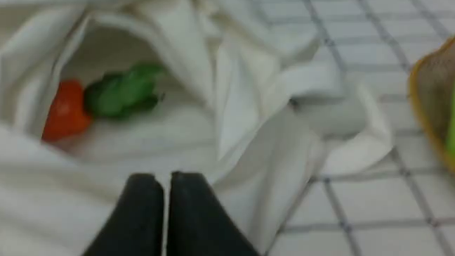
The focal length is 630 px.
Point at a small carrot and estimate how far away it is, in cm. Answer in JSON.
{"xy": [67, 110], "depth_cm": 39.9}
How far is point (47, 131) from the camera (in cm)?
39.9
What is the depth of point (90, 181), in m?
0.275
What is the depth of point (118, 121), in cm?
42.7
